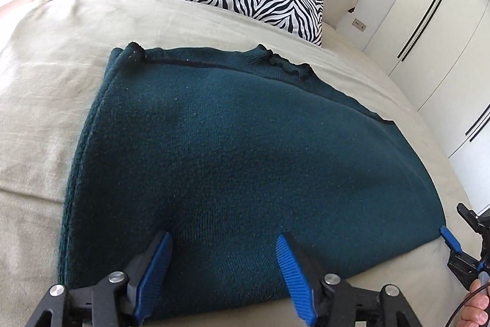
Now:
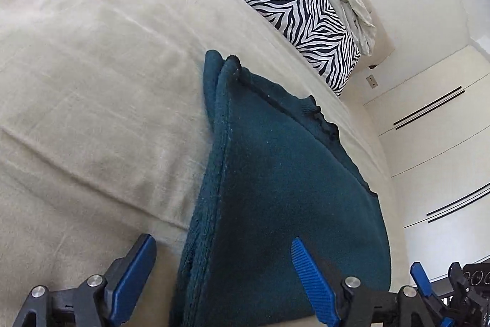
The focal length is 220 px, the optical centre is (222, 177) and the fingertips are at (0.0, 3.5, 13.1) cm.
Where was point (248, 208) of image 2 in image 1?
[133, 172]
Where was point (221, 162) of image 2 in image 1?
[87, 132]
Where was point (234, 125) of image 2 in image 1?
[111, 97]
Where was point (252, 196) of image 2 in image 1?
[137, 157]
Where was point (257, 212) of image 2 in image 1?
[149, 174]
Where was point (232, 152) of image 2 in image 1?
[101, 120]
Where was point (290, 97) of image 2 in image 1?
[227, 53]
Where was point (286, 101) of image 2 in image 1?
[219, 59]
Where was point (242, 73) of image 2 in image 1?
[146, 53]
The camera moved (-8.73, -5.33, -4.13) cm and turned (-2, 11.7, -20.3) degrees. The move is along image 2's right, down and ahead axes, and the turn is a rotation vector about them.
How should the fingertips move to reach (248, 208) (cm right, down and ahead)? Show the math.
Match in image 1: (133, 172)
Lens distortion: small
With the camera's turn undone = (133, 172) rotated by (2, -11.7, 20.3) degrees = (86, 121)
Disparity in x = 86 - 248 = -162 px
Pixels from centre = 86 - 222 = -136 px
Depth = (focal length * move right - pixels from centre * move ahead) / disparity = (220 * (-8.73) - (-136) * (-4.13)) / (-162) = (-1920.6 - 561.68) / (-162) = -2482.28 / (-162) = 15.3 cm
Right of the camera = (x - centre x) * depth / focal length = (248 - 222) * 15.3 / 220 = 1.8 cm
Down from the camera = (y - centre y) * depth / focal length = (208 - 177) * 15.3 / 220 = 2.2 cm
Offset = (right, down, depth) - fingertips = (1.8, 2.2, 15.3) - (0.0, 3.5, 13.1) = (1.8, -1.3, 2.2) cm
Between the fingers? no
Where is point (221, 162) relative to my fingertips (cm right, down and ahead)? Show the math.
Match in image 1: (87, 132)
Lens distortion: too large to triangulate
Estimated depth ~ 14.7 cm
Right of the camera = (x - centre x) * depth / focal length = (221 - 222) * 14.7 / 220 = -0.1 cm
Down from the camera = (y - centre y) * depth / focal length = (162 - 177) * 14.7 / 220 = -1.0 cm
Offset = (right, down, depth) - fingertips = (-0.1, -1.0, 14.7) - (0.0, 3.5, 13.1) = (-0.1, -4.5, 1.6) cm
Between the fingers? no
